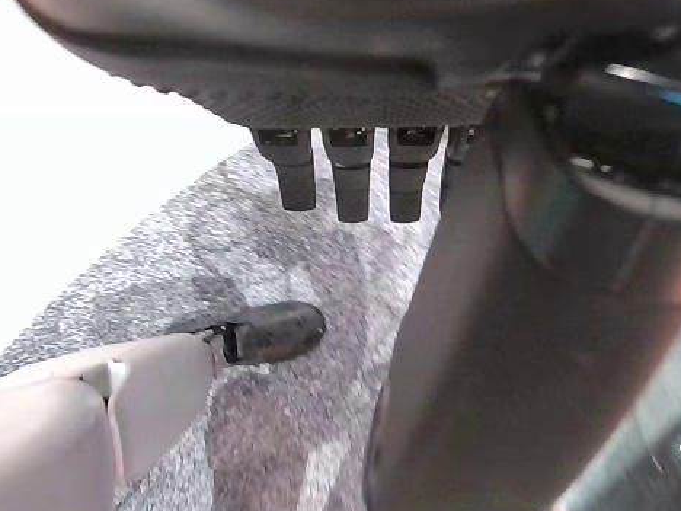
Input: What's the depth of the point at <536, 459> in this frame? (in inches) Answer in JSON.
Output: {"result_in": 2.9}
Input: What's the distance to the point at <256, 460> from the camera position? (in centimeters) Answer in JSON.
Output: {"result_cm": 53.4}
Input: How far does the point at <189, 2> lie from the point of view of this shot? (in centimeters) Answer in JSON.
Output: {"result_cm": 5.3}
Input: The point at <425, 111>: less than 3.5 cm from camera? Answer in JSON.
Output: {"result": false}
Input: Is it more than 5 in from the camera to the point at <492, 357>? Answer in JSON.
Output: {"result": false}
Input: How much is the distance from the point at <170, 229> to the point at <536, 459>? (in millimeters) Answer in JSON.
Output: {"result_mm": 535}
